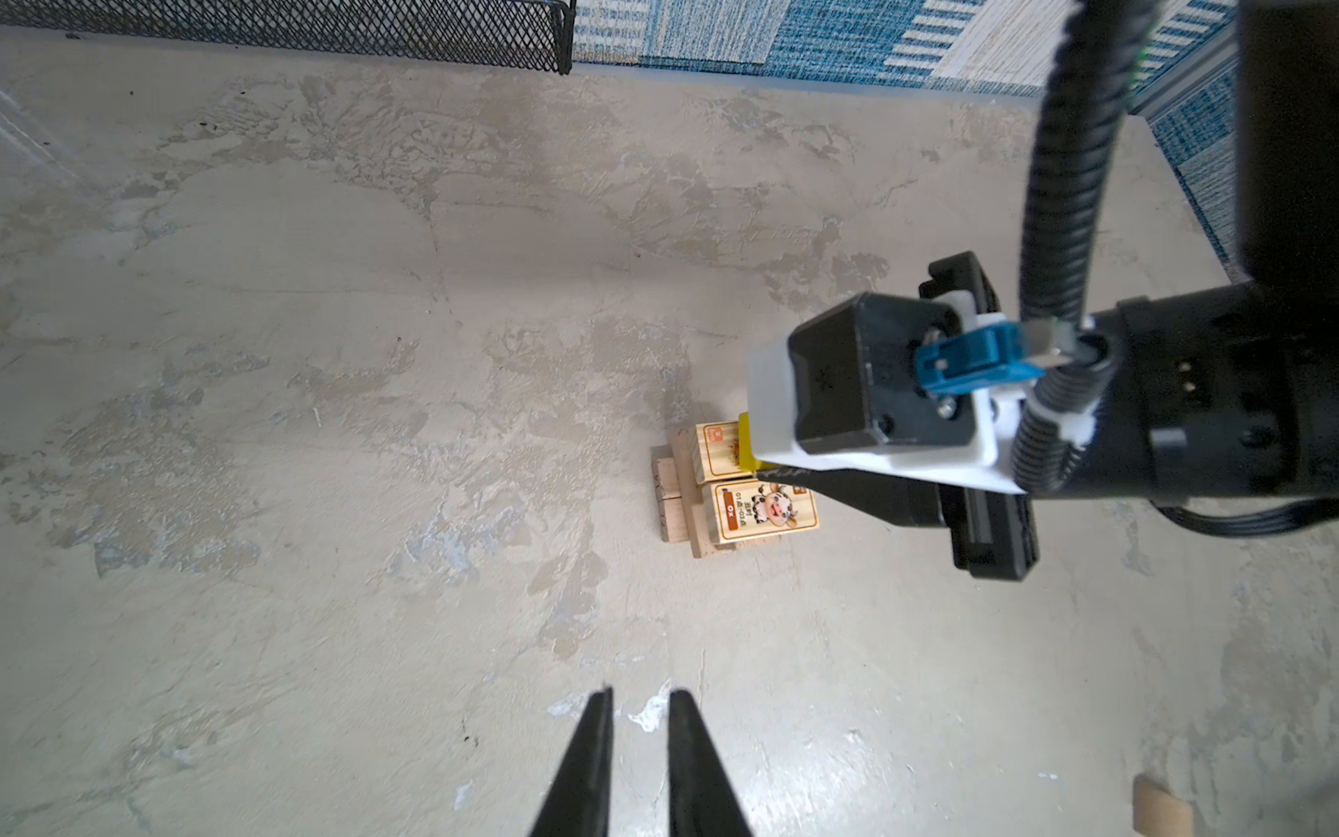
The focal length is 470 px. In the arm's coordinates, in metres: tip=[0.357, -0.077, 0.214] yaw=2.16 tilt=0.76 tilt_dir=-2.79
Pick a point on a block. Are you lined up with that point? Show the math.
Block: at (750, 510)
Going straight down, the gripper lands at: (568, 586)
Error right in the picture: about 0.089 m
Error up in the picture: about 0.038 m
Picture right, in the arm's axes = (cos(yaw), sin(yaw)) = (cos(2.16), sin(2.16)) = (-0.556, 0.831)
Picture up, in the arm's axes = (-sin(yaw), cos(yaw)) = (-0.831, -0.556)
Move = error right * picture right + error up * picture up = 0.089 * (-0.556, 0.831) + 0.038 * (-0.831, -0.556) = (-0.081, 0.053) m
Target = tip + move = (0.357, -0.077) + (-0.081, 0.053) = (0.276, -0.024) m
Distance to move = sqrt((-0.081)^2 + 0.053^2) = 0.097 m
Lined up (within 0.02 m)? 0.097 >= 0.02, so no
